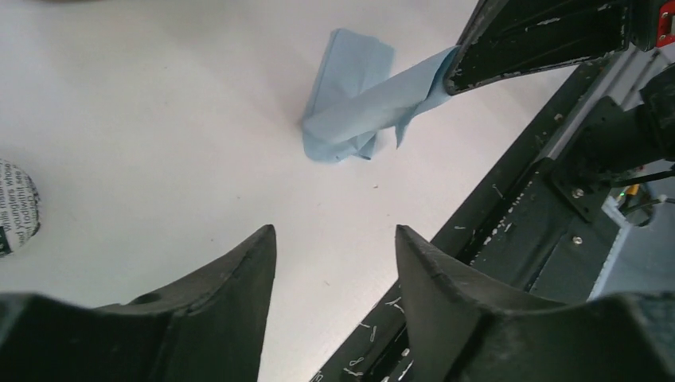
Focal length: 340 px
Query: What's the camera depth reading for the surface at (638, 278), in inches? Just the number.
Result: 15.0
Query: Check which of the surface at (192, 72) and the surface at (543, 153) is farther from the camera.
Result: surface at (543, 153)
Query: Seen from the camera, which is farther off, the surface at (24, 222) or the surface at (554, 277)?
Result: surface at (554, 277)
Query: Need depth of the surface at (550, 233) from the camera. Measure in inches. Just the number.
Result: 13.9
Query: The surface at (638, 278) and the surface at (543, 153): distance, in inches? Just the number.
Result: 6.8
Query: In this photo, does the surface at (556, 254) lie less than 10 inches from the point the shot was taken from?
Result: no
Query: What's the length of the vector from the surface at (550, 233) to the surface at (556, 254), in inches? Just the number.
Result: 0.9
